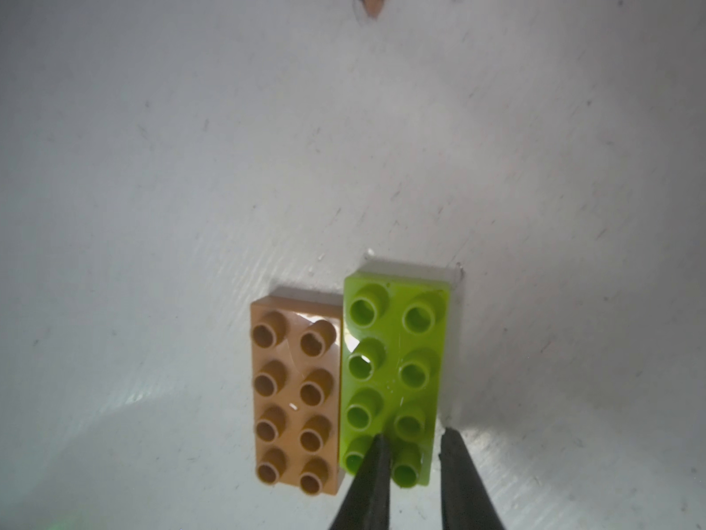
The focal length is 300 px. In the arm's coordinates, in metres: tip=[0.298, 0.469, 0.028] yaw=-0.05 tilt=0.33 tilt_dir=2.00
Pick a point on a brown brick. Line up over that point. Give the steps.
Brown brick: at (298, 399)
Spot straight below the gripper: (398, 442)
Error right in the picture ≈ -0.033 m
Error up in the picture ≈ 0.010 m
Picture right, in the arm's axes = (cos(yaw), sin(yaw)) = (cos(-0.05), sin(-0.05)) = (0.999, -0.050)
Picture up, in the arm's axes = (-sin(yaw), cos(yaw)) = (0.050, 0.999)
Move = error right * picture right + error up * picture up = -0.033 * (0.999, -0.050) + 0.010 * (0.050, 0.999) = (-0.032, 0.012) m
Goal = tip + move = (0.298, 0.469) + (-0.032, 0.012) = (0.266, 0.481) m
Length of the move = sqrt((-0.032)^2 + 0.012^2) = 0.034 m
Lined up to begin with (within 0.02 m)? 0.034 >= 0.02, so no
